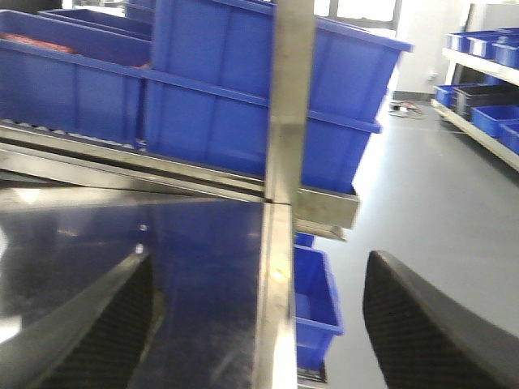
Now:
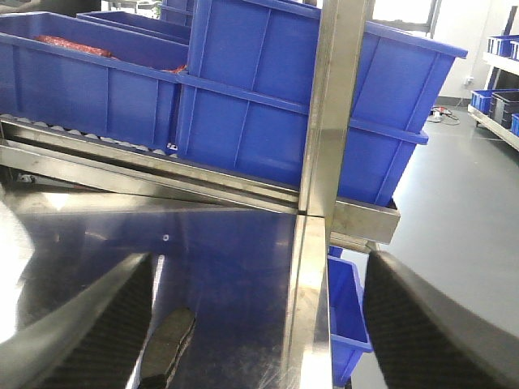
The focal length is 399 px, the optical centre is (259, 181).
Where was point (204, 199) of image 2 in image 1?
[174, 191]
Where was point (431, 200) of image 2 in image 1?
[398, 191]
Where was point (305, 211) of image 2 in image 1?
[271, 200]
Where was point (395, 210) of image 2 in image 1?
[355, 196]
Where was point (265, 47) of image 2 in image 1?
[228, 43]
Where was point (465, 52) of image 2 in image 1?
[411, 46]
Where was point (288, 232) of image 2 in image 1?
[256, 219]
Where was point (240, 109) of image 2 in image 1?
[206, 102]
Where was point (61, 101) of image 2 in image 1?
[27, 99]
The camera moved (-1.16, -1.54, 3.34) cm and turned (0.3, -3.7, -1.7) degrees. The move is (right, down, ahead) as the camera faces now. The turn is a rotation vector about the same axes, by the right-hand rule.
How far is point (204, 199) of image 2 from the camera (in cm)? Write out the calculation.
In image 1: (174, 191)
Lens distortion: small
With the camera's turn undone = (174, 191) rotated by (-0.3, 3.7, 1.7) degrees = (200, 191)
Shift in y = 191 − 199 = -8 px, too small to triangulate
Depth by eye ≈ 75.2 cm
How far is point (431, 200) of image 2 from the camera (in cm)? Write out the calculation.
In image 1: (398, 191)
Lens distortion: small
With the camera's turn undone = (398, 191) rotated by (-0.3, 3.7, 1.7) degrees = (427, 198)
Shift in x = 427 − 431 = -4 px, too small to triangulate
Depth by eye ≈ 277.6 cm
